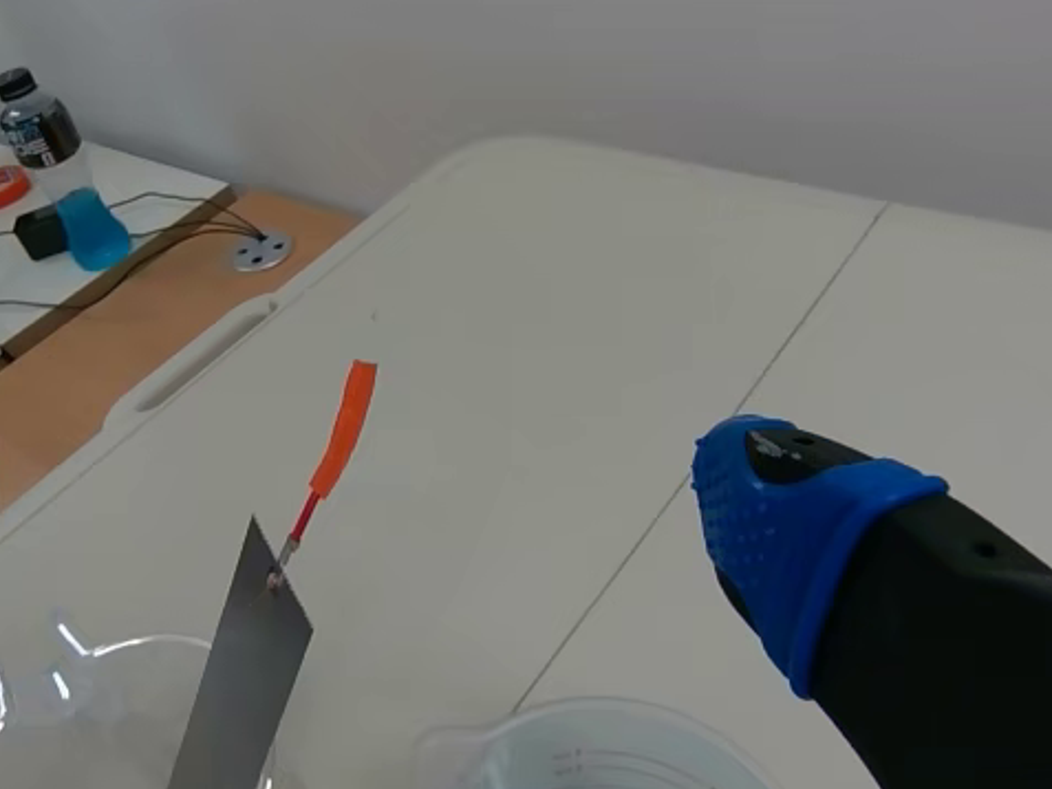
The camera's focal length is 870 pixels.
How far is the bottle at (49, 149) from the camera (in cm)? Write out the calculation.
Physical span ≈ 22.5 cm
Edges: (10, 71), (108, 266)
Span in pixels = √((108 - 10)² + (266 - 71)²) = 218 px
Distance = focal length · physical span / span in pixels = 870 · 22.5 / 218 = 89.8 cm
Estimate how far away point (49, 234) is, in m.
1.02
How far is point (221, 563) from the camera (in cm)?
38.3
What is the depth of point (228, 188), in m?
1.08
